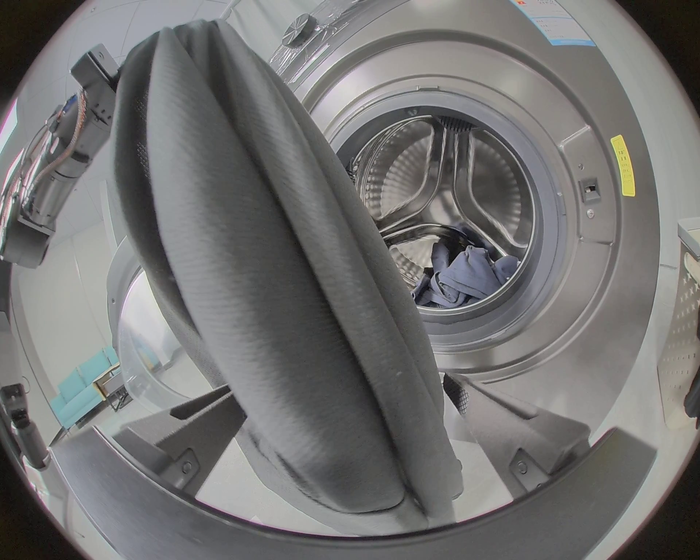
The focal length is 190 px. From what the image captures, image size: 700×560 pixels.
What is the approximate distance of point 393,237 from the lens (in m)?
0.55

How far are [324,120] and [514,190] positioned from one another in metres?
0.41

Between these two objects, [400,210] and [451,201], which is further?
[400,210]

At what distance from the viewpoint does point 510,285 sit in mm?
215

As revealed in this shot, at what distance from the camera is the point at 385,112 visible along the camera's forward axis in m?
0.16

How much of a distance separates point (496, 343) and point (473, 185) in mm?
344

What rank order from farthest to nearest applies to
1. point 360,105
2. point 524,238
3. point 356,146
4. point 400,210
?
point 400,210
point 524,238
point 356,146
point 360,105

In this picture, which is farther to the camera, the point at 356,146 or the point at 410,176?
the point at 410,176

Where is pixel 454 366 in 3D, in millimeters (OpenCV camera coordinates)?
(156, 132, 247)

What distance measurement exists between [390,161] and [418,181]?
0.10 metres

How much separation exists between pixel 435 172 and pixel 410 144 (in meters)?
0.11

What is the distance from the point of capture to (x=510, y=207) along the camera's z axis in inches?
13.19

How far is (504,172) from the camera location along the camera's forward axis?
0.31 m

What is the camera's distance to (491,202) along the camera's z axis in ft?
1.15

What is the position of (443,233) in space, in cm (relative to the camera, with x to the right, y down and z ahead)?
(23.5, -11.5, 44.4)

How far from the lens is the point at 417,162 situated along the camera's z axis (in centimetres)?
40.8

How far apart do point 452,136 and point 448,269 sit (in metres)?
0.31

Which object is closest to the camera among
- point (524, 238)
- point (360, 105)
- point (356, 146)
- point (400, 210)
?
point (360, 105)

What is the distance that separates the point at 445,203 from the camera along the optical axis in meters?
0.41

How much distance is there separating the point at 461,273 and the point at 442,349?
0.489ft

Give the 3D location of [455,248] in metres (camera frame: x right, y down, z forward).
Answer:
(0.263, -0.076, 0.437)

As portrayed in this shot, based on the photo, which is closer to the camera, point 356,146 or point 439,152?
point 356,146

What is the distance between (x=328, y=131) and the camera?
211 mm
